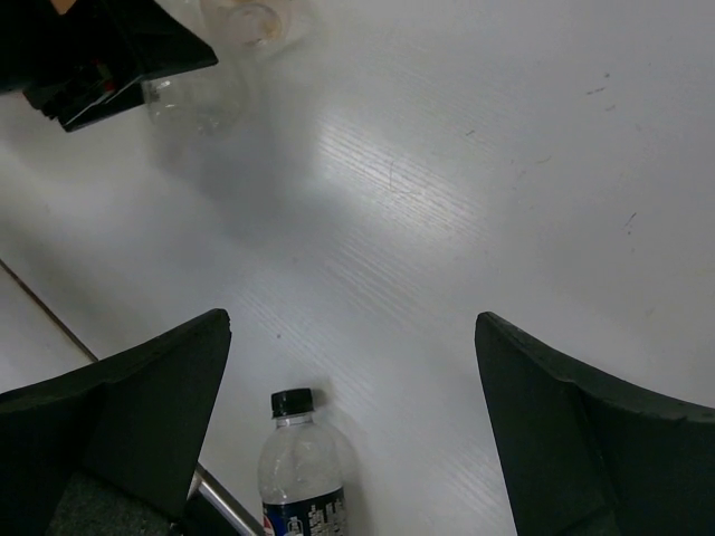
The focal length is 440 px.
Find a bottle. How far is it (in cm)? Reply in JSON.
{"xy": [298, 466], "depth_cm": 29.0}
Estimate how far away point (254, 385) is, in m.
0.355
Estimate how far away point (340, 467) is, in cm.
32.3
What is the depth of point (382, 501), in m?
0.312
